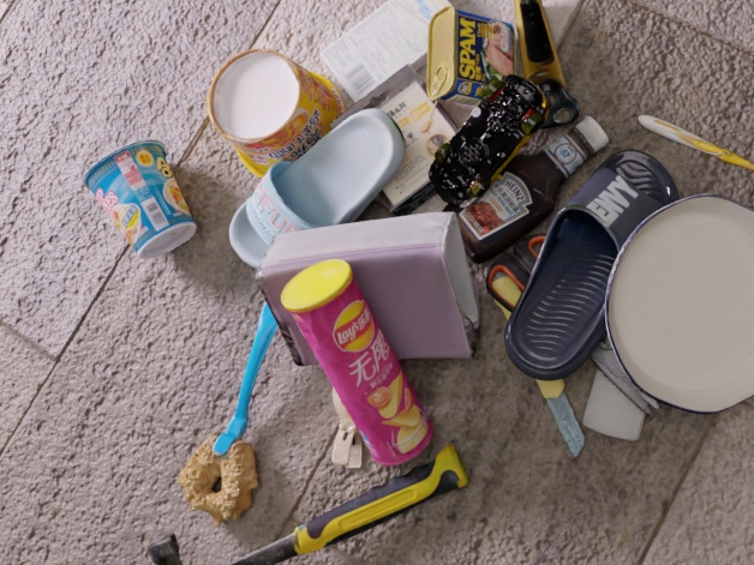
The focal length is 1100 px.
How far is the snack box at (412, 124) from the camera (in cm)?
121.2
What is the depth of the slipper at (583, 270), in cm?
109.9
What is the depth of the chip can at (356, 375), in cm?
107.4
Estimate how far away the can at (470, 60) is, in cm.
120.2
